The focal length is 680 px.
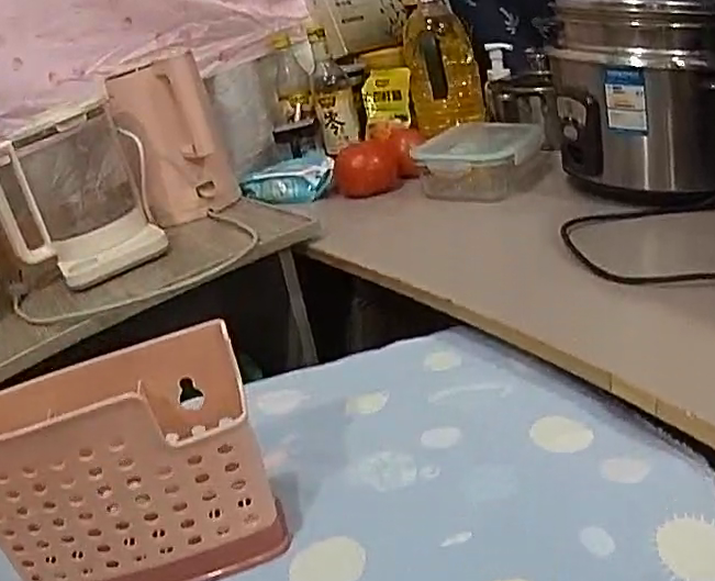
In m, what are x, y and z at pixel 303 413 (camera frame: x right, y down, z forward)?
(-0.045, 0.104, 0.569)

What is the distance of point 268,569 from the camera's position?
15.92 inches

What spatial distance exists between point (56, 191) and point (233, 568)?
603mm

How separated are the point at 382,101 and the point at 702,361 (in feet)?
2.495

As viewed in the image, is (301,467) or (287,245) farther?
(287,245)

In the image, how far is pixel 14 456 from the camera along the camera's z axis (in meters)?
0.344

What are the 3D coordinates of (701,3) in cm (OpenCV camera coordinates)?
(39.4, -36.1, 67.6)

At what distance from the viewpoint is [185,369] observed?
41.8 centimetres

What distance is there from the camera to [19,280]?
857 mm

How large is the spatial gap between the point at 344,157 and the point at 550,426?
58.7cm

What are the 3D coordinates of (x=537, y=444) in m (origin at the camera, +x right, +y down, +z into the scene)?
(0.132, 0.106, 0.474)

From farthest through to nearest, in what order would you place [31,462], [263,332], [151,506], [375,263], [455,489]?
[263,332] > [375,263] > [455,489] > [151,506] > [31,462]

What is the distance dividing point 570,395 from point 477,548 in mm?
184

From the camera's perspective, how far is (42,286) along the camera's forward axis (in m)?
0.856

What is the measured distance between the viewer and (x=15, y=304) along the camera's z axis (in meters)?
0.812

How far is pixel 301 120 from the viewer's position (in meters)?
1.174

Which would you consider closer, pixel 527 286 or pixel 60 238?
pixel 527 286

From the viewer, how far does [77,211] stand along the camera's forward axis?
2.726 feet

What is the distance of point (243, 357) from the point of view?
1.025 m

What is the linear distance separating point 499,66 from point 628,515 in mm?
958

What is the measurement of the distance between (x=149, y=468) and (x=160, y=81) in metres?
0.657

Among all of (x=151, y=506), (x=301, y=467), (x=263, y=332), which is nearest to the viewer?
(x=151, y=506)

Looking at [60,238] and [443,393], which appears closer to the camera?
[443,393]
